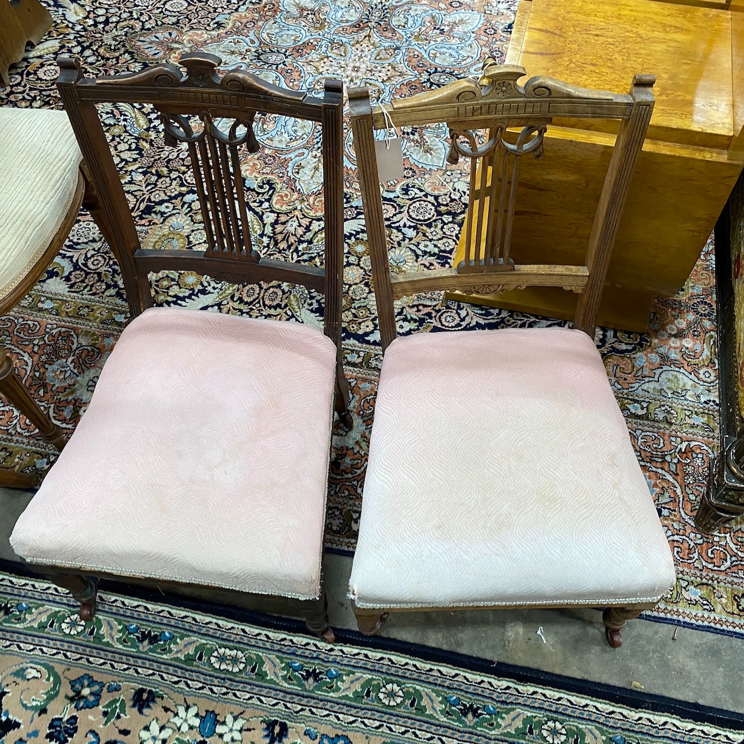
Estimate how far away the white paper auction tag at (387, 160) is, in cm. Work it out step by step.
Endpoints: (386, 138), (392, 180)
True size ≈ 6.2 cm
Apparent size = √((392 - 386)² + (180 - 138)²) = 42 px
Focal length ≈ 670 px
Distance from the camera = focal length · true size / apparent size = 670 · 6.2 / 42 = 98.9 cm
